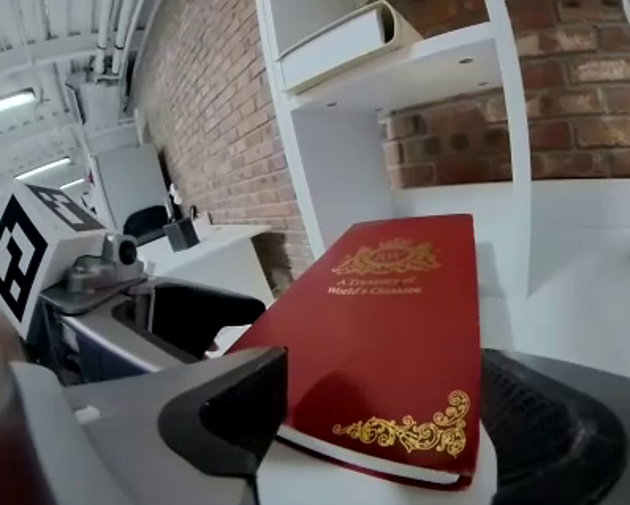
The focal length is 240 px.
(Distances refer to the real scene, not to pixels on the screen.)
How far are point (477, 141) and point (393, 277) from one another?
394 millimetres

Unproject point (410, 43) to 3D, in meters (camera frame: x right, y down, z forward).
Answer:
(0.079, -0.199, 0.165)

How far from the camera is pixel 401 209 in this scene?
0.481m

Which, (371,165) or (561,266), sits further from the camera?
(371,165)

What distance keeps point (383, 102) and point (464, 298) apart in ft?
1.066

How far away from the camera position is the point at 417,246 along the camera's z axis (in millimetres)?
221

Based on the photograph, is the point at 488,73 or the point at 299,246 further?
the point at 299,246

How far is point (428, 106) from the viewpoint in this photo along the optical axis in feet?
1.350

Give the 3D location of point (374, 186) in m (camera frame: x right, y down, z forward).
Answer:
(0.111, -0.128, 0.439)

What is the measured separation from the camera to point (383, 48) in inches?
6.51

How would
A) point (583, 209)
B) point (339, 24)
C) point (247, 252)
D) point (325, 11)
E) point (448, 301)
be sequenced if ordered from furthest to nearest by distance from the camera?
1. point (247, 252)
2. point (325, 11)
3. point (583, 209)
4. point (339, 24)
5. point (448, 301)

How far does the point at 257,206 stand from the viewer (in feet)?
3.542

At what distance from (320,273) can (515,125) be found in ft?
0.714

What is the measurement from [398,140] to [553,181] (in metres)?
0.347

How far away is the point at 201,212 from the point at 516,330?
182.2 centimetres

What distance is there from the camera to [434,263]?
0.182 m

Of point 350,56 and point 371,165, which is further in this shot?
point 371,165

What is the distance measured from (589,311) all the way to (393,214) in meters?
0.404

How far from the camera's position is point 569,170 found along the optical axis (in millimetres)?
260

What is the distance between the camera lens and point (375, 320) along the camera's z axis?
14.9cm

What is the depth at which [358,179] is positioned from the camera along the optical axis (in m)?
0.407

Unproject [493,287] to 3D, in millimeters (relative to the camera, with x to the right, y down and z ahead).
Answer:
(187, 42, 210)

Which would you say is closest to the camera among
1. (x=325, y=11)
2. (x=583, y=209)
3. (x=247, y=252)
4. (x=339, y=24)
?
(x=339, y=24)
